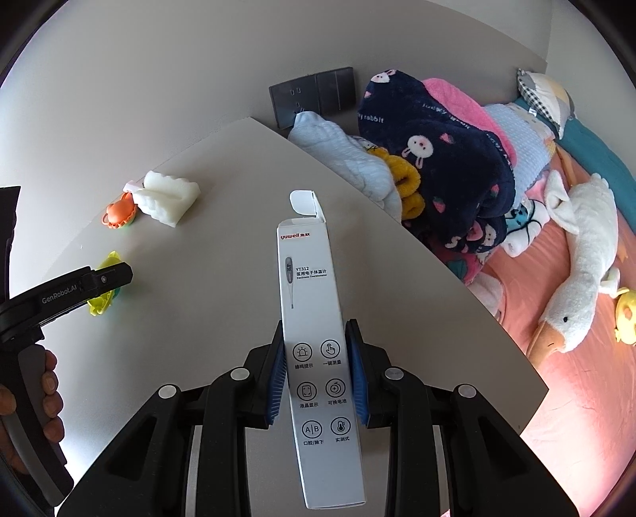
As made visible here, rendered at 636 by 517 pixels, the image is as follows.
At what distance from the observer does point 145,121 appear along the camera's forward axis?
230 millimetres

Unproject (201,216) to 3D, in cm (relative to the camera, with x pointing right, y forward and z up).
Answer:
(-11.4, 21.8, 5.0)

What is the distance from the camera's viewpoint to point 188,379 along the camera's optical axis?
14.3 cm

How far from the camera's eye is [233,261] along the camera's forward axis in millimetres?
187

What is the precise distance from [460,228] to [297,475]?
1.083 ft

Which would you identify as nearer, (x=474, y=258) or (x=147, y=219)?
(x=147, y=219)

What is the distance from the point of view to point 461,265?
1.197 ft

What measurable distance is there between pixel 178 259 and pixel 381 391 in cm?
19.8

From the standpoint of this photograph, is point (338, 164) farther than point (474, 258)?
No

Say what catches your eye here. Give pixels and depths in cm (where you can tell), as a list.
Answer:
- white goose plush (584, 255)
- white thermometer box (314, 318): 10.5 cm
- navy rabbit blanket (437, 159): 28.0 cm
- dark wall socket plate (314, 96): 35.2 cm

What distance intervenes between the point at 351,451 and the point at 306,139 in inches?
15.69

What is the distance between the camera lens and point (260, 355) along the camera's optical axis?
0.089 meters

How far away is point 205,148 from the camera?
0.289m

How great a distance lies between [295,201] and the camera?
16.8 centimetres

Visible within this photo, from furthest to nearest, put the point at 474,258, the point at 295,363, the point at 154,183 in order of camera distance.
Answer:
the point at 474,258
the point at 154,183
the point at 295,363

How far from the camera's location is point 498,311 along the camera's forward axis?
1.441 feet

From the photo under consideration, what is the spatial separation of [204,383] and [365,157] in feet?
0.977

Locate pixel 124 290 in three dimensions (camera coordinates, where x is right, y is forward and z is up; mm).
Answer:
(-192, 186, -24)
